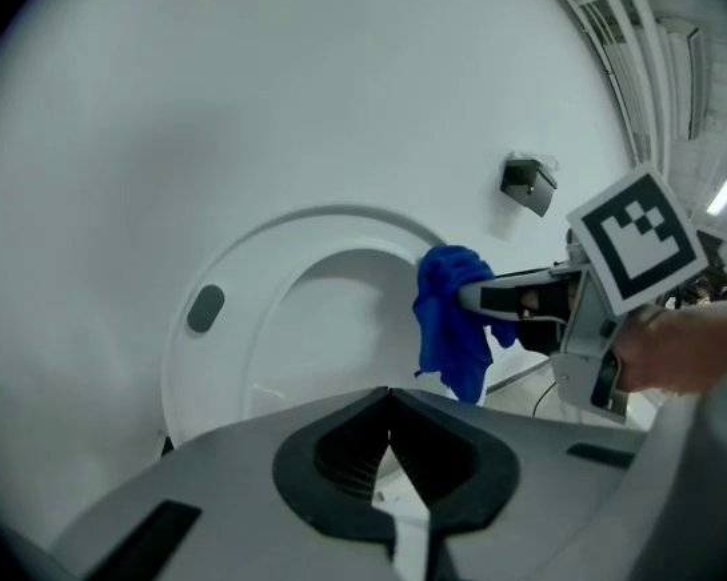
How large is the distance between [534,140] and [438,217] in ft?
1.680

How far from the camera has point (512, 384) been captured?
3.497 feet

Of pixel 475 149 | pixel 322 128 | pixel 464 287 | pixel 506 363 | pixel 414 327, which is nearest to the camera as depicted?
pixel 464 287

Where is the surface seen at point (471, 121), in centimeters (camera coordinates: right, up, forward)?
(26.9, 44.5, 38.6)

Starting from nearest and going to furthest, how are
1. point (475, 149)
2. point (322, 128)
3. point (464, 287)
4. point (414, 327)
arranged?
point (464, 287), point (414, 327), point (322, 128), point (475, 149)

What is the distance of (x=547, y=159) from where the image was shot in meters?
0.361

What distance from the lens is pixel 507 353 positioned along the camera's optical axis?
0.887m

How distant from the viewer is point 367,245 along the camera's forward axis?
172 mm

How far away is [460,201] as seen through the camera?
18.60 inches

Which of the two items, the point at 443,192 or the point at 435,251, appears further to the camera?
the point at 443,192

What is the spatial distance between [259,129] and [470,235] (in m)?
0.568

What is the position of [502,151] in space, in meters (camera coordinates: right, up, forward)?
(0.400, 0.420, 0.441)

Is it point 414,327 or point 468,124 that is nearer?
point 414,327

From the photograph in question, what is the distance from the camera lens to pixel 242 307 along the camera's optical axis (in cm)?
15.1

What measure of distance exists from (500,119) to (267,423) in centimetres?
77.7

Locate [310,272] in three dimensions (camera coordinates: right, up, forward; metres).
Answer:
(-0.045, 0.015, 0.168)

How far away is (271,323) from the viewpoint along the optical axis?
16.9 centimetres

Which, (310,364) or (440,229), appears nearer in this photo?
(310,364)

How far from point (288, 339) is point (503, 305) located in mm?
188

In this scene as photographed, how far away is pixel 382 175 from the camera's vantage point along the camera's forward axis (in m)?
0.394

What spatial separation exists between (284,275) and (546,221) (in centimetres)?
96.6

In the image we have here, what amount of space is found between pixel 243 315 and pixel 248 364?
47 mm

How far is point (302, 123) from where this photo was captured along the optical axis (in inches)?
12.19
